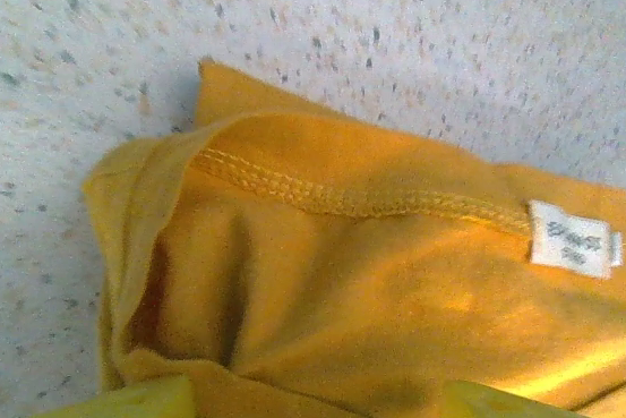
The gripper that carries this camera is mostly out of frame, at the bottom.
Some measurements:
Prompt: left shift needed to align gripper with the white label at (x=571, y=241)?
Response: no

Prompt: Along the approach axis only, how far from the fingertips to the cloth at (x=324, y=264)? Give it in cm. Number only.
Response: 2.4

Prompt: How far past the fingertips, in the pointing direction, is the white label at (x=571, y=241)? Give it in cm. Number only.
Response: 4.5

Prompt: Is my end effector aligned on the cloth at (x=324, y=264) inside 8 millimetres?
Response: no

